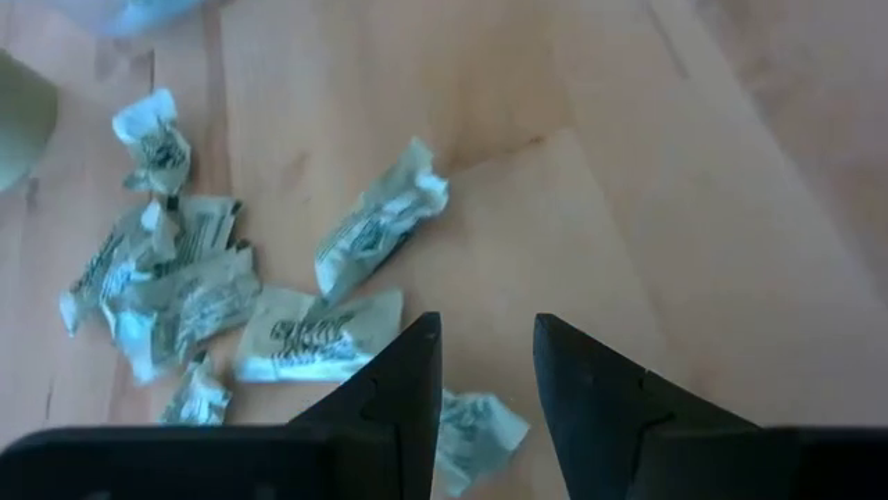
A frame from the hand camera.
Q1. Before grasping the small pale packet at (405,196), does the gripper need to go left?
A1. yes

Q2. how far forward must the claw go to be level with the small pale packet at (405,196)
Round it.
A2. 4 centimeters

